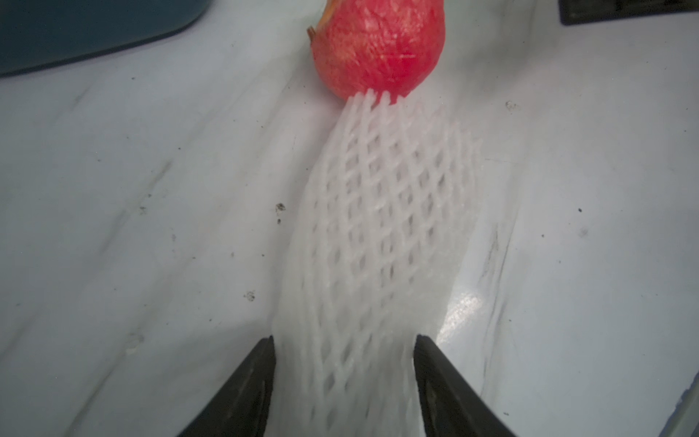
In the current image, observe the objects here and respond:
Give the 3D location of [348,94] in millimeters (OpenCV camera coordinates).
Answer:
(1, -47, 103)

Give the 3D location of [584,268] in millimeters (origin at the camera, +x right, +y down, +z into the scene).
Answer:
(135, 30, 139)

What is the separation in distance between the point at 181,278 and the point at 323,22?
116 millimetres

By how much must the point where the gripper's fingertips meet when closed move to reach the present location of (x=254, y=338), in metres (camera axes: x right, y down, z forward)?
(-0.039, -0.001, 0.008)

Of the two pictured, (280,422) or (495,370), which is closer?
(280,422)

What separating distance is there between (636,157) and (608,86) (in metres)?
0.054

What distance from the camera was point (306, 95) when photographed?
132mm

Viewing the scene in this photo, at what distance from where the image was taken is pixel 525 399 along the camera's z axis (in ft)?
0.383

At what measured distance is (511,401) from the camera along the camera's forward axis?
11.5 cm

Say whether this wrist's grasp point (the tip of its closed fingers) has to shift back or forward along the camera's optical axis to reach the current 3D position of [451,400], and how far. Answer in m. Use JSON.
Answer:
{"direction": "back", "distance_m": 0.030}

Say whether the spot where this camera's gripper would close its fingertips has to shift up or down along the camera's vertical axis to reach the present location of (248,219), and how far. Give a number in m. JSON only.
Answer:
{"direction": "up", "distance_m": 0.048}

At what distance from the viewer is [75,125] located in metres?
0.109

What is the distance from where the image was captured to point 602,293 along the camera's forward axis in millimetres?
137

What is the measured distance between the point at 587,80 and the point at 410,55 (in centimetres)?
17.5

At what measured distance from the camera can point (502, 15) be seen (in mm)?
177

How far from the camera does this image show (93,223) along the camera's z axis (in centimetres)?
10.2

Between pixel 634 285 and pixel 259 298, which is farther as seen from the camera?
pixel 634 285

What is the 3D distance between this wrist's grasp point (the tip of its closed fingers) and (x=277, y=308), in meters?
0.034

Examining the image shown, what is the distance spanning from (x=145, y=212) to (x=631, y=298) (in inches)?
10.13

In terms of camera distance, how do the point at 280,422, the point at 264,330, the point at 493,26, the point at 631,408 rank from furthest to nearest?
the point at 493,26 → the point at 631,408 → the point at 264,330 → the point at 280,422

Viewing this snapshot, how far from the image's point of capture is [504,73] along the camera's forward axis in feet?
0.535

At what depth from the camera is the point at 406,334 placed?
3.81 inches

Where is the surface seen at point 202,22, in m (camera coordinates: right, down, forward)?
(-0.078, -0.095, 0.131)

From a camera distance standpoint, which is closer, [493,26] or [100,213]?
[100,213]

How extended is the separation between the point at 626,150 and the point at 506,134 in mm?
94

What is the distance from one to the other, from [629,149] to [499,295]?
0.146m

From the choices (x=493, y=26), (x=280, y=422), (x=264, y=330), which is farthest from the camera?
(x=493, y=26)
